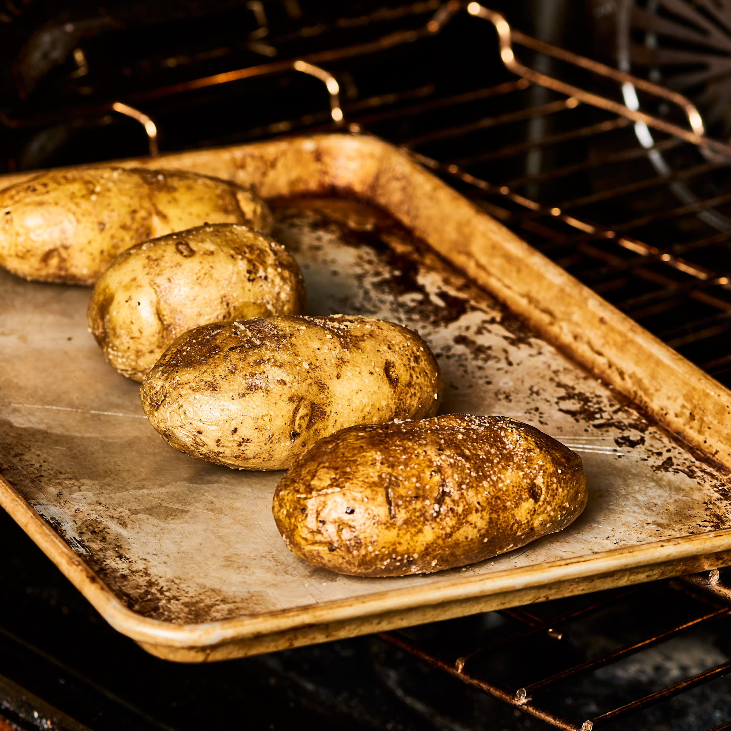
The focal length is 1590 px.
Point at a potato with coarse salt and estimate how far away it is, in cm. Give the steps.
Location: (427, 493)
Edges: (274, 513), (583, 476)
Span in pixels = √((583 − 274)² + (513 − 476)²) = 311 px
Actual span ≈ 12.5 cm
Distance from the camera = focal length × actual span / span in pixels = 1590 × 12.5 / 311 = 63.9 cm
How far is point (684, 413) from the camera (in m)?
0.755
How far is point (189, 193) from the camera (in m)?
0.836
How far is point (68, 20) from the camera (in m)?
0.940
